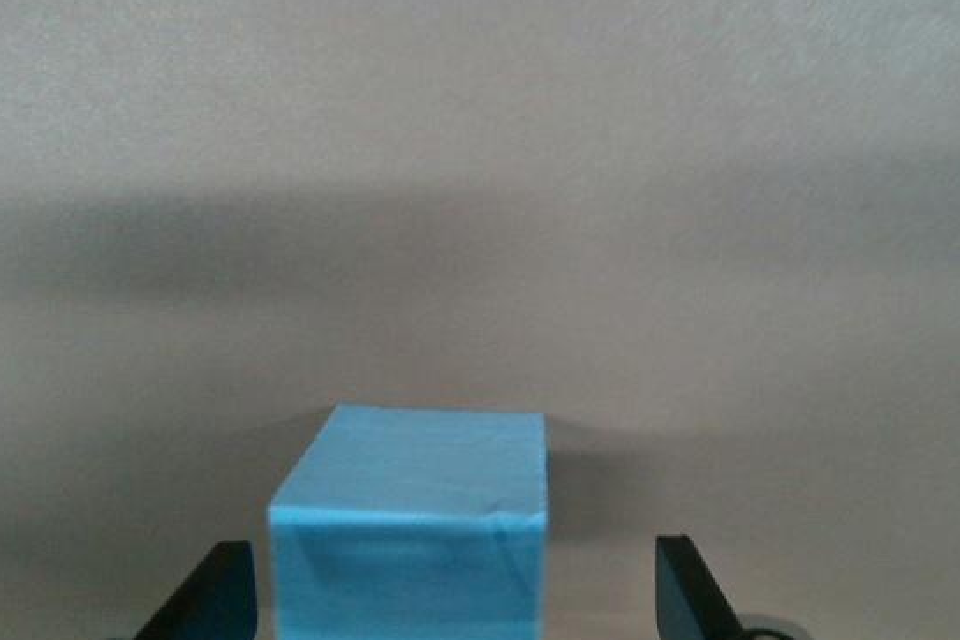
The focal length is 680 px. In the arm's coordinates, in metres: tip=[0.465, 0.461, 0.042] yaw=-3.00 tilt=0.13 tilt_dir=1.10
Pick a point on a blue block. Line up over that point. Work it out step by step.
Blue block: pixel (409, 573)
Going straight down, the gripper lands at: (456, 550)
Gap right in the image: about -0.007 m
Gap up in the image: about 0.008 m (as if seen from straight overhead; perspective puts the point's pixel below the landing spot)
Image right, in the arm's axes = (cos(yaw), sin(yaw)) = (cos(-3.00), sin(-3.00)) = (-0.990, -0.141)
Image up, in the arm's axes = (-sin(yaw), cos(yaw)) = (0.141, -0.990)
Move = gap right * image right + gap up * image up = -0.007 * (-0.990, -0.141) + 0.008 * (0.141, -0.990) = (0.008, -0.007) m
New position = tip + move = (0.465, 0.461) + (0.008, -0.007) = (0.473, 0.454) m
Length of the move = sqrt(0.008^2 + (-0.007)^2) = 0.011 m
Lined up already (within 0.02 m)? 0.011 < 0.02, so yes
